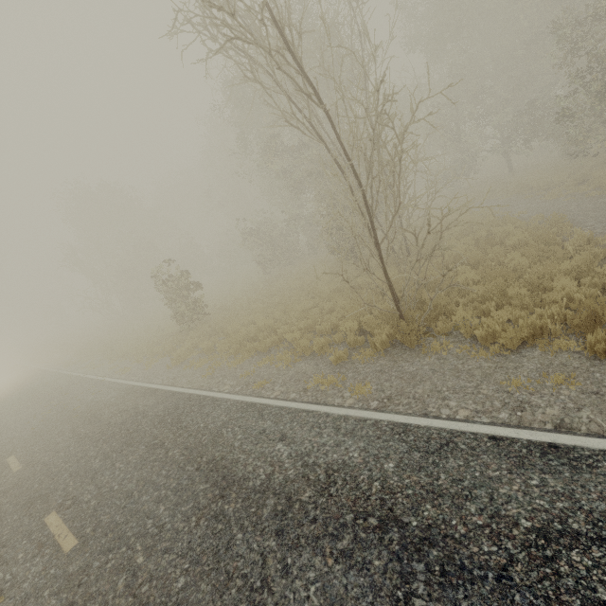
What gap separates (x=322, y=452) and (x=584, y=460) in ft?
10.2

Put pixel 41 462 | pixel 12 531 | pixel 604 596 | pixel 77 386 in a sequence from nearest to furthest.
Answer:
pixel 604 596 → pixel 12 531 → pixel 41 462 → pixel 77 386

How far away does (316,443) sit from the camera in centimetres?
485

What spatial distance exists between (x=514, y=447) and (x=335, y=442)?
235cm

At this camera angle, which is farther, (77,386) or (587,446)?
(77,386)

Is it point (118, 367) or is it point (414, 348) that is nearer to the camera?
point (414, 348)

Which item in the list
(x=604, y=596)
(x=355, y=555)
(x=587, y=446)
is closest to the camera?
(x=604, y=596)

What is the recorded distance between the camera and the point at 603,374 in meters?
4.33

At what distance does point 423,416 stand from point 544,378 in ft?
6.36

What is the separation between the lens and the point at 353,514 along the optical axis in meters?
3.53

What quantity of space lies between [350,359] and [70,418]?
943cm

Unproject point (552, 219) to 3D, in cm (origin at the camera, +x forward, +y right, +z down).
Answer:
(1082, 891, -299)

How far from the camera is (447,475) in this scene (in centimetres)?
358

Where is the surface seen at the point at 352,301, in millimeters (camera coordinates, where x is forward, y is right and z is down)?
(10648, 1747, -50)

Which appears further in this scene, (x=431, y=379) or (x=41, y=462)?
(x=41, y=462)

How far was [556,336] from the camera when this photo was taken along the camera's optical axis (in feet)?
17.8

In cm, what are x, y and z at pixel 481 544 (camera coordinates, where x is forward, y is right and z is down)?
(282, 166, 225)

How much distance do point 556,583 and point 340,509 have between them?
2.00 metres

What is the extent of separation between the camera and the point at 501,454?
11.9 ft

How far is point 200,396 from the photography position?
8.12m

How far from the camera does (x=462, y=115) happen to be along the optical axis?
22.8m

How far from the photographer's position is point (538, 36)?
60.0 ft
